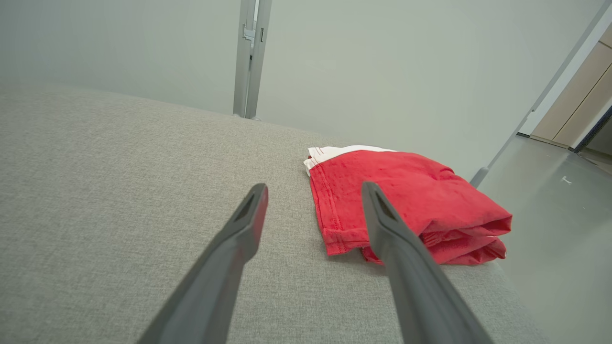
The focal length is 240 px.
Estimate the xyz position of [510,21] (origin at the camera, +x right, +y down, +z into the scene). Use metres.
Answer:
(0.596, -0.441, 0.656)

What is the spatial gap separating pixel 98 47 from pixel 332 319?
882mm

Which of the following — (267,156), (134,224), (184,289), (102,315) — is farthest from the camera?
(267,156)

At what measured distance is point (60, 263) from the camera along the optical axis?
16.6cm

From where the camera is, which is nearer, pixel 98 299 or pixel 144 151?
pixel 98 299

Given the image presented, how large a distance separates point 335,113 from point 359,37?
0.757ft

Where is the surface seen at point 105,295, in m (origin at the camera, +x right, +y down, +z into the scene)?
(-0.142, 0.087, 0.160)

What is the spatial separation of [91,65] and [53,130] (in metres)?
0.55

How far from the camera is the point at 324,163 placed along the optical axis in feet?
1.03

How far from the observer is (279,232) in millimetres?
240

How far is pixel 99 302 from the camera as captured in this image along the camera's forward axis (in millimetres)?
156

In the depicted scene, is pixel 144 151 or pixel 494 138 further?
pixel 494 138

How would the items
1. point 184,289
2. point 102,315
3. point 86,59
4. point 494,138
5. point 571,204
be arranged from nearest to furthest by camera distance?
point 184,289 → point 102,315 → point 86,59 → point 494,138 → point 571,204

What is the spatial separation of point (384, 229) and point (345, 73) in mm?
723

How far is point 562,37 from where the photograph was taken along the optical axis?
0.68 metres

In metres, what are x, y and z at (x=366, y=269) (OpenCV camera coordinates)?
(0.059, 0.096, 0.234)

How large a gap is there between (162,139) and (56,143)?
11.0 cm

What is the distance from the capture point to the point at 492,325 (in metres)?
0.22

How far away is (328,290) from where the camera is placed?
0.677 feet

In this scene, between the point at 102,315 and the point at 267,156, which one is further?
the point at 267,156

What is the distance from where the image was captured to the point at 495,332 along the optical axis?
215 millimetres

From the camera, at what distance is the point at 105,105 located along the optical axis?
0.36 metres

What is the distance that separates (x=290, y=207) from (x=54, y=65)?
87.8cm
